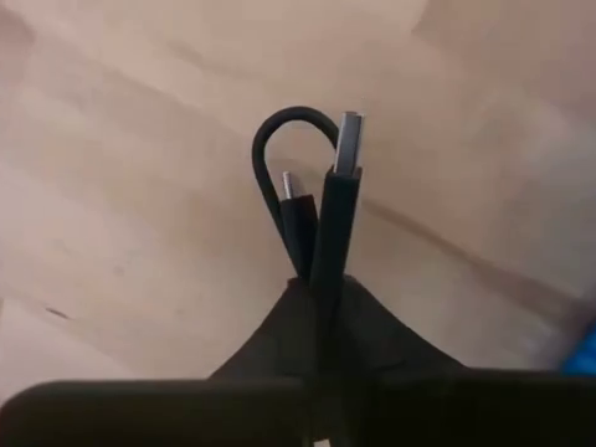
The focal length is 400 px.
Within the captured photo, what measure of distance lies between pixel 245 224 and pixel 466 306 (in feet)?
0.248

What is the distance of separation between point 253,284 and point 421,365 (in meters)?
0.080

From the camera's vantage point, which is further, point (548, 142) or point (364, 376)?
point (548, 142)

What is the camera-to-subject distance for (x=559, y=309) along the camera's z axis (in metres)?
0.128

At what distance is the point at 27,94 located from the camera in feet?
0.422

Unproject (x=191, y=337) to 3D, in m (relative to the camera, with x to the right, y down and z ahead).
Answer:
(-0.038, 0.040, 0.140)

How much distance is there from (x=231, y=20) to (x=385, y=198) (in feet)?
0.234

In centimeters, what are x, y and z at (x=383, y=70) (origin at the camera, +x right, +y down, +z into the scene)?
(2.5, -4.5, 12.0)

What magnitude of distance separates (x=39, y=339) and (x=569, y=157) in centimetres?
18.9

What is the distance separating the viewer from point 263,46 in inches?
4.76

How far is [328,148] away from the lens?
125 mm

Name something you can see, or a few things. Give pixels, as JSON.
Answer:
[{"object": "black USB cable", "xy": [307, 186]}]

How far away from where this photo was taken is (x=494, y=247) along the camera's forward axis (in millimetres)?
127

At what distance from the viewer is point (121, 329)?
5.58 inches

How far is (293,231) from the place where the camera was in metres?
0.110

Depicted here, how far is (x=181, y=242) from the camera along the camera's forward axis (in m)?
0.134

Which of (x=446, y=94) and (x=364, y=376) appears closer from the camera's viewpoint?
(x=364, y=376)

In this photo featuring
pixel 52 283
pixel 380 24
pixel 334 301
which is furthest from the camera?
pixel 52 283
